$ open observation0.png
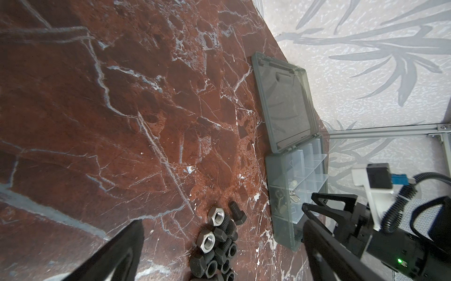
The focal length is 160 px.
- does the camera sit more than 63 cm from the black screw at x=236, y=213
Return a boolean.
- False
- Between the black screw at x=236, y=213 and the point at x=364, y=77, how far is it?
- 56.9 cm.
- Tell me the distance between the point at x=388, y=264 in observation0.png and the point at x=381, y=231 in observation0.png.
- 4.3 cm.
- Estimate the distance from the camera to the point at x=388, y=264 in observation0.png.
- 23.6 cm.
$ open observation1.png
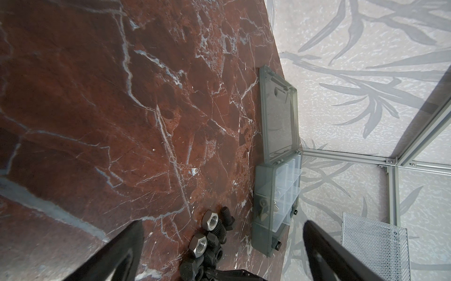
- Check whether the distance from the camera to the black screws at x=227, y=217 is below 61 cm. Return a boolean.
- True
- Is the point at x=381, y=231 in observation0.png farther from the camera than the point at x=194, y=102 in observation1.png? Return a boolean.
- True
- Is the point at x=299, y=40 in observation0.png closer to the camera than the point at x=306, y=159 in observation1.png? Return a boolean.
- True
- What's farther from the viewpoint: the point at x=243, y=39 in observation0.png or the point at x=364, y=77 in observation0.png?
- The point at x=364, y=77 in observation0.png.
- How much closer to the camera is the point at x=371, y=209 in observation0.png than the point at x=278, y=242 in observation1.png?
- 15.3 cm.
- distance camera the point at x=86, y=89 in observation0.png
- 14.4 cm.
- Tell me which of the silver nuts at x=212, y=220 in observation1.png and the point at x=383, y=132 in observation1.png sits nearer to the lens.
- The silver nuts at x=212, y=220 in observation1.png.
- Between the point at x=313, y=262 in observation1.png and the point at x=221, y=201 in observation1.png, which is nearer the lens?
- The point at x=313, y=262 in observation1.png.
